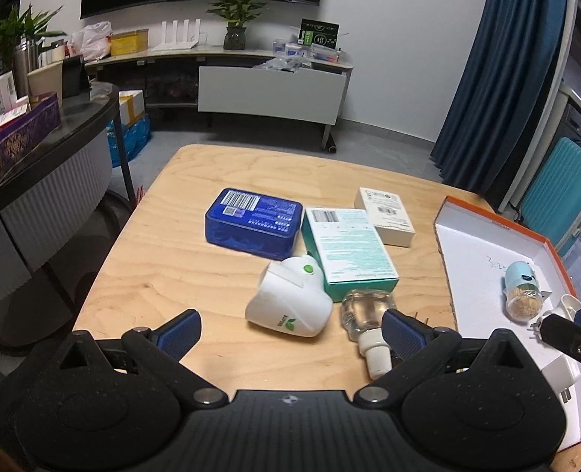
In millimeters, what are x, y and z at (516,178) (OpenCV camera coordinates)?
(1192, -320, 1114)

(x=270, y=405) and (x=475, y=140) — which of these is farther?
(x=475, y=140)

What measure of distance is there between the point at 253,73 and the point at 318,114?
1.094 feet

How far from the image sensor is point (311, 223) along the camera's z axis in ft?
0.917

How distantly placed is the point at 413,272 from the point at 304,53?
3.974ft

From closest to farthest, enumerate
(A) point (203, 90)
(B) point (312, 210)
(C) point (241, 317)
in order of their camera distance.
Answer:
1. (C) point (241, 317)
2. (B) point (312, 210)
3. (A) point (203, 90)

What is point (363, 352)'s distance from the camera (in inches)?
7.86

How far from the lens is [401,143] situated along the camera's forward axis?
5.517 ft

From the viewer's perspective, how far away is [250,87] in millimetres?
1040

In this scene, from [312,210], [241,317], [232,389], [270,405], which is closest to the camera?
[270,405]

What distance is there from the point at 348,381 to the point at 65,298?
0.619 metres

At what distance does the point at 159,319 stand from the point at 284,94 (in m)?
1.083

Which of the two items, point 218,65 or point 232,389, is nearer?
point 232,389

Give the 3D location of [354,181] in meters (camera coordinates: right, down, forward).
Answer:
(0.098, -0.084, 0.420)

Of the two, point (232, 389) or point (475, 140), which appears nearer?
point (232, 389)

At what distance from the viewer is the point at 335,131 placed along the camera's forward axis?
1.588 meters

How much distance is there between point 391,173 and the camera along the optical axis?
0.462 meters

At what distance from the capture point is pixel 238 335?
0.699 ft

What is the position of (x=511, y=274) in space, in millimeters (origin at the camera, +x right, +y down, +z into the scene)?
(279, 45, 271)

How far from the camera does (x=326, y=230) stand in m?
0.274

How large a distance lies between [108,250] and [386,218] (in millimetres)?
766

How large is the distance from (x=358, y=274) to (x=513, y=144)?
120.3cm

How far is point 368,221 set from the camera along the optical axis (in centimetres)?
29.5
